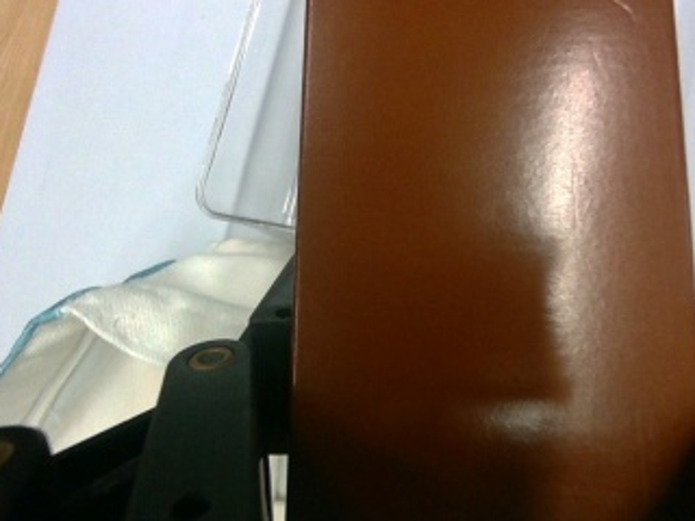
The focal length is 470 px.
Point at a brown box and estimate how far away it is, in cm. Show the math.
Pixel: (491, 250)
Opposite edges: (298, 260), (691, 260)
Span in pixels = 691 − 298 = 393 px
True span ≈ 6.0 cm
Distance from the camera = focal length × true span / span in pixels = 470 × 6.0 / 393 = 7.2 cm
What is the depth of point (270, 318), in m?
0.084
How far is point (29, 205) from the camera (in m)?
0.286
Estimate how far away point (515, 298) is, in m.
0.070
